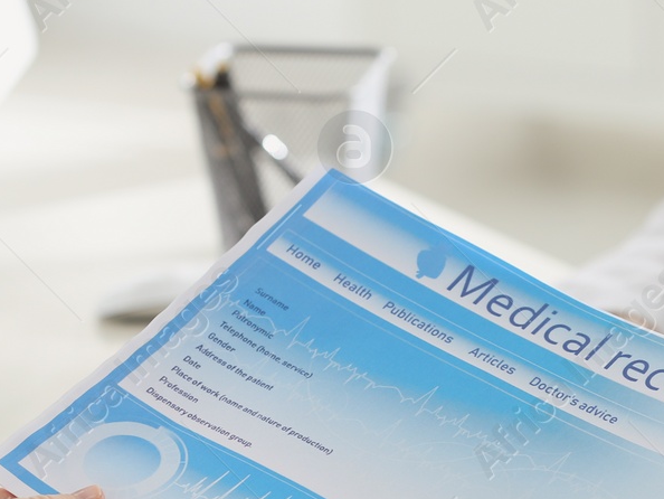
Input: gripper aperture needed for the wire mesh desk organizer located at x=286, y=123? [inches]
Output: 3.6in.
Input: Tell me the actual length of the wire mesh desk organizer located at x=286, y=123. [inches]
Output: 5.2in.
Input: Estimate the real-world distance between the medical record document located at x=449, y=467 and the wire mesh desk organizer located at x=286, y=123. [inches]
Output: 23.7in.
Input: Of the two, the wire mesh desk organizer located at x=286, y=123 and the medical record document located at x=449, y=467, which one is farther back?
Output: The wire mesh desk organizer.
